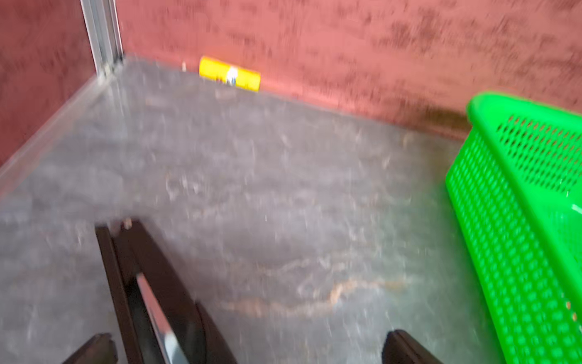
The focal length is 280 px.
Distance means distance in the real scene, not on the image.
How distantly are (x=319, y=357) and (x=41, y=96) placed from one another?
0.42m

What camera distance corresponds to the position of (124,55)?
1.407 ft

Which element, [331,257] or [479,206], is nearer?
[331,257]

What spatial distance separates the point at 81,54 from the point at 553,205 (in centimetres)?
68.2

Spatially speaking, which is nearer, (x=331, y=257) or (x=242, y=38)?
(x=331, y=257)

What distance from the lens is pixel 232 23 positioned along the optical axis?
40.0 centimetres

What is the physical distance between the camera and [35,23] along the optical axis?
0.28 meters

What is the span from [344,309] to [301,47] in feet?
1.11

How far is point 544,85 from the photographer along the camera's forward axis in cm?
45.5

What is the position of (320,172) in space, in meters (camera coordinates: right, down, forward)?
(0.033, -0.011, 0.349)

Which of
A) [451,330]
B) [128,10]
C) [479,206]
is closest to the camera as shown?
[451,330]

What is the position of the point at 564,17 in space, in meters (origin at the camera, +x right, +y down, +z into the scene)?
(0.324, -0.185, 0.395)

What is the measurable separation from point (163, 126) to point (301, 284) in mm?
232

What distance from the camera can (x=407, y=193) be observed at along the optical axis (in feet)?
1.21

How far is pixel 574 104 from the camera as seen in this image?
47.5 cm

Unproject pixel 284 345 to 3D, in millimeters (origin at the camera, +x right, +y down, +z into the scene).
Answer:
(-6, 117, 214)

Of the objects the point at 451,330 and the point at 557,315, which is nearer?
the point at 557,315

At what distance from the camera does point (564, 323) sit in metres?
0.21

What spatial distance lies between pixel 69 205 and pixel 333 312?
0.822ft

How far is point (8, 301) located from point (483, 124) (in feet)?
1.42

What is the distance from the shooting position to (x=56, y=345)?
0.17 meters

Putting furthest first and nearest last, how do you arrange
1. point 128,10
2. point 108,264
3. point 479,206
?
1. point 128,10
2. point 479,206
3. point 108,264

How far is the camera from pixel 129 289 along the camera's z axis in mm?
178
